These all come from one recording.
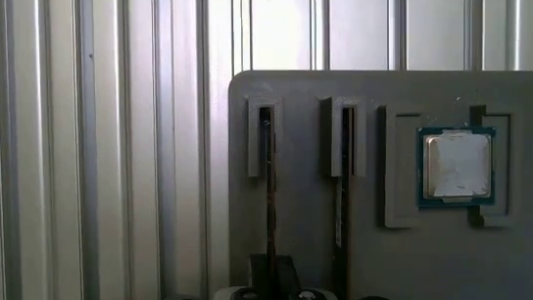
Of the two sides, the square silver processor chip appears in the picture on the right.
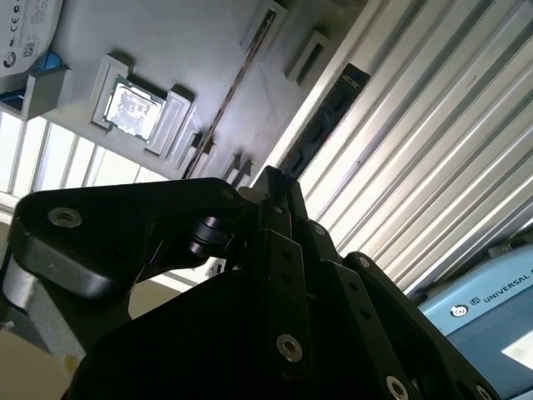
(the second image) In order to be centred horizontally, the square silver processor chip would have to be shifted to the right.
